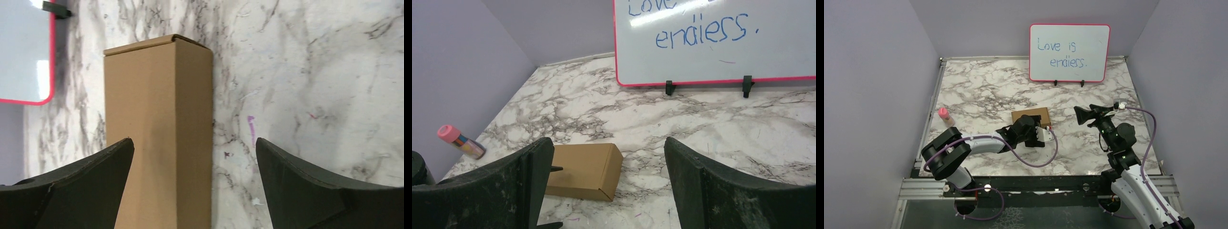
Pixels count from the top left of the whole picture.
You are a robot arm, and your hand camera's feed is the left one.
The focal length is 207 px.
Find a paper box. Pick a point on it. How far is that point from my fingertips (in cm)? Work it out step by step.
Where the fingertips would meet: pixel (193, 143), depth ~ 14.9 cm
Paper box: pixel (157, 119), depth ~ 16.0 cm
Forward = object depth - fingertip depth = 16.0 - 14.9 = 1.1 cm
Right of the fingertips ~ -2.9 cm
Down from the fingertips ~ -1.7 cm
Straight-line distance = sqrt(forward**2 + right**2 + down**2) = sqrt(1.1**2 + (-2.9)**2 + (-1.7)**2) = 3.5 cm
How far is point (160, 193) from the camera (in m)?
0.166
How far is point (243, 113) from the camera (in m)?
0.176
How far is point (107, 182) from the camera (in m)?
0.108
